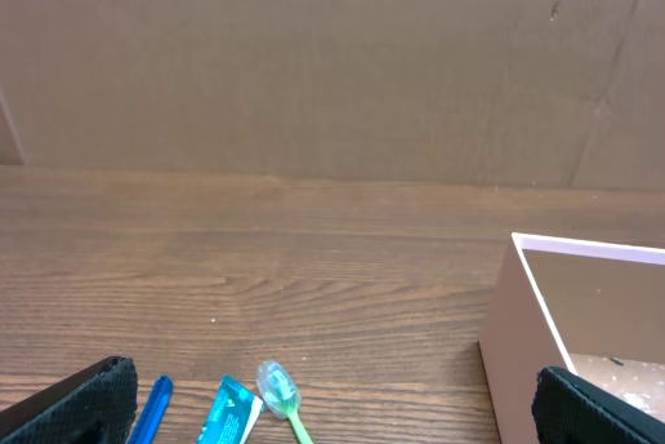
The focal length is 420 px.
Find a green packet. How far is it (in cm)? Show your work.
Position in the image: (236, 411)
Edges: (208, 419), (247, 436)
Span in the image = sqrt((247 - 208)^2 + (436 - 419)^2) = 43 px
Actual span: about 2.6 cm
Depth = focal length * actual span / span in the image = 420 * 2.6 / 43 = 25.4 cm
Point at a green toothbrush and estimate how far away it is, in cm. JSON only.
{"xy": [276, 386], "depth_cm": 26.8}
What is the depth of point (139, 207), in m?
0.51
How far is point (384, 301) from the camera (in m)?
0.38
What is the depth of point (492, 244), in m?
0.47
